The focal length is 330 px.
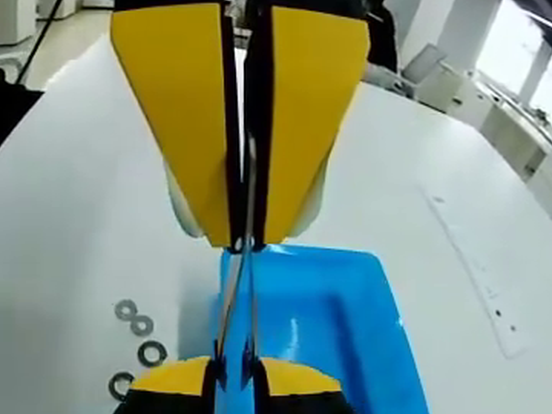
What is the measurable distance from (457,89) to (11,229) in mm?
3954

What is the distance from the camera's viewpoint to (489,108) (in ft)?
8.148

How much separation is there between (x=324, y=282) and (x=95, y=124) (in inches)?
12.35

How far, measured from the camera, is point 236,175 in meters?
0.060

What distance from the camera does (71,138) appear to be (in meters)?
0.308

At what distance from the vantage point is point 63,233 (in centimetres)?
22.2

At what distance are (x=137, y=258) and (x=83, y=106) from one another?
261 millimetres

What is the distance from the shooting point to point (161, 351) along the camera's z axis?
18.7 centimetres

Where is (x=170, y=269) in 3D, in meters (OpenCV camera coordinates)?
(-0.081, 0.048, 0.238)

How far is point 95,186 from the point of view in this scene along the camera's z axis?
0.271 m

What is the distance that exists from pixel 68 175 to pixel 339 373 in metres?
0.299

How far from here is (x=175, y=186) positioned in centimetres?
5.8

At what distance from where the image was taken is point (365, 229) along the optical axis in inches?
13.85

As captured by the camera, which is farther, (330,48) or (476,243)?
(476,243)

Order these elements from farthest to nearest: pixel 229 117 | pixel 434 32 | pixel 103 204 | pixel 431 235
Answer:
pixel 434 32 > pixel 431 235 > pixel 103 204 > pixel 229 117

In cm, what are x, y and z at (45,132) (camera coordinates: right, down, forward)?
(-26.6, -9.0, 30.2)

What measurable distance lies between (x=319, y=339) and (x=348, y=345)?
0.082 ft

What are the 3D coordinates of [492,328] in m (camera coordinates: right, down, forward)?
(0.261, 0.140, 0.301)

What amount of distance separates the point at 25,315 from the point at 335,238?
0.929 feet

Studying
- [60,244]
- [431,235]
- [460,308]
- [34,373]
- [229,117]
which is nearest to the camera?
[229,117]

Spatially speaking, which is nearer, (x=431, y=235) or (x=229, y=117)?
(x=229, y=117)

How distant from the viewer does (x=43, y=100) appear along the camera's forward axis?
0.347 metres
